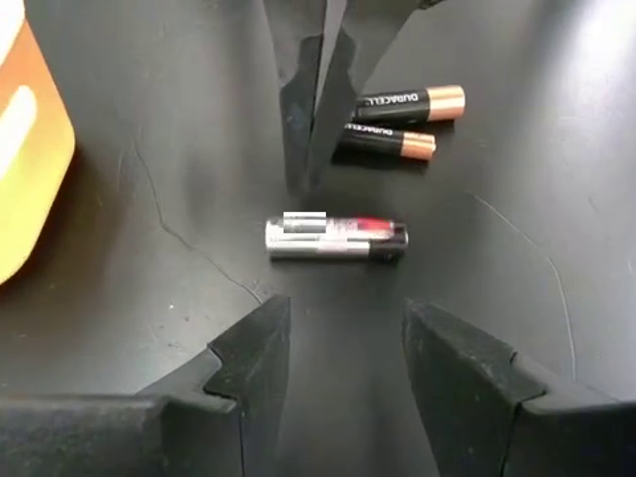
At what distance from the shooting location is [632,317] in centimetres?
16.1

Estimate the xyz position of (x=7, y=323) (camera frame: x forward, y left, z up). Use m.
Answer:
(0.154, 0.115, -0.032)

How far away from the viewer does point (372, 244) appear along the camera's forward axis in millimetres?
164

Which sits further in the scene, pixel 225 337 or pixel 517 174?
pixel 517 174

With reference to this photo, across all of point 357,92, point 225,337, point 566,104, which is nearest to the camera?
point 225,337

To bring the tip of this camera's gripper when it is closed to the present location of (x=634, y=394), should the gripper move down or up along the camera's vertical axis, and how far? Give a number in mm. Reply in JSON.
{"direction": "down", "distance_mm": 33}

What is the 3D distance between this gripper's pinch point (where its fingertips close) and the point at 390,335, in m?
0.05

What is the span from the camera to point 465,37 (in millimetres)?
234

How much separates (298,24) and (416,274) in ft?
0.32

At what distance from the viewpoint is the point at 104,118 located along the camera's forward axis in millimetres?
203

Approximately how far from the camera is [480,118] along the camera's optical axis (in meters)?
0.21

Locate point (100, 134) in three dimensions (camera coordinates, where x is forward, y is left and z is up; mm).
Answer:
(199, 102, 49)

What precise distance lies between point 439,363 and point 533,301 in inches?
3.91

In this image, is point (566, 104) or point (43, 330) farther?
point (566, 104)

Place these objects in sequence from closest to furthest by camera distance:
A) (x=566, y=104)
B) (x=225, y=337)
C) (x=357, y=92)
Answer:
1. (x=225, y=337)
2. (x=357, y=92)
3. (x=566, y=104)

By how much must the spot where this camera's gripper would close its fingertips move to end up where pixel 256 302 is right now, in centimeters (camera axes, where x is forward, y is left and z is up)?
(5.0, 3.1, -0.3)

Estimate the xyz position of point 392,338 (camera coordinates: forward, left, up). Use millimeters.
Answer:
(155, -27, -36)

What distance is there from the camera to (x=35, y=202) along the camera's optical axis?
153 millimetres

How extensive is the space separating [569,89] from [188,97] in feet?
0.63

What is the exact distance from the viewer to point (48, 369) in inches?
5.79

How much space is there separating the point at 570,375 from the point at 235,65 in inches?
7.99

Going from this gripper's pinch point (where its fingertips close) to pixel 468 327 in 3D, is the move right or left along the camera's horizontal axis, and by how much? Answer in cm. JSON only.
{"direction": "right", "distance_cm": 2.2}

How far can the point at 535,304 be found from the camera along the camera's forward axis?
162 mm

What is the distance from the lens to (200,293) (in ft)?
0.53

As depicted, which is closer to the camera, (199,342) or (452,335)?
(452,335)

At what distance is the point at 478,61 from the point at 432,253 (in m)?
0.12

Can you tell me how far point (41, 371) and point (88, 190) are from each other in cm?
7.7
